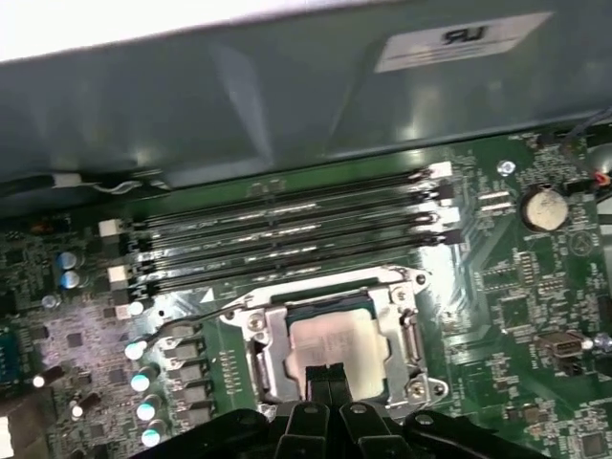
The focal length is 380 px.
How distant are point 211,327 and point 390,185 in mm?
109

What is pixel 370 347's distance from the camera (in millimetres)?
177

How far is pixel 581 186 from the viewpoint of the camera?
18.3cm

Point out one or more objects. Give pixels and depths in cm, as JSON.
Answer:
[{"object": "cpu cover", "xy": [406, 330], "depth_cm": 18.0}, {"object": "green motherboard", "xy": [535, 288], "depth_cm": 18.9}]

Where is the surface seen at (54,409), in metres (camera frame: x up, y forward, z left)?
(-0.084, 0.178, 0.118)

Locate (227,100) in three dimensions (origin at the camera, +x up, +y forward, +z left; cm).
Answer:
(3.1, 8.8, 1.8)

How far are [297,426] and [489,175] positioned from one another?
0.495 ft

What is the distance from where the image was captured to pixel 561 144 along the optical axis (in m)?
0.187

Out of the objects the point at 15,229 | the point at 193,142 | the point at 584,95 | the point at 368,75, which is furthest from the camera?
the point at 15,229

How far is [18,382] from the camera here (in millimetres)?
176

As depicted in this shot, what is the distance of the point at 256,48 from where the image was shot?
2.56 inches

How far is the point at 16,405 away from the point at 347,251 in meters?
0.158

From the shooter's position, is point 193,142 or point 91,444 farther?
point 91,444

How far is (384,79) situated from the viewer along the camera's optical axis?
8.9 cm

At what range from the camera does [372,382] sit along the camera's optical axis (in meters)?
0.178

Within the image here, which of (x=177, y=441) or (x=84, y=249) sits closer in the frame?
(x=177, y=441)

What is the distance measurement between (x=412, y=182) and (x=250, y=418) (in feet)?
0.414

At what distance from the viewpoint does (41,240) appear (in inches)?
7.01
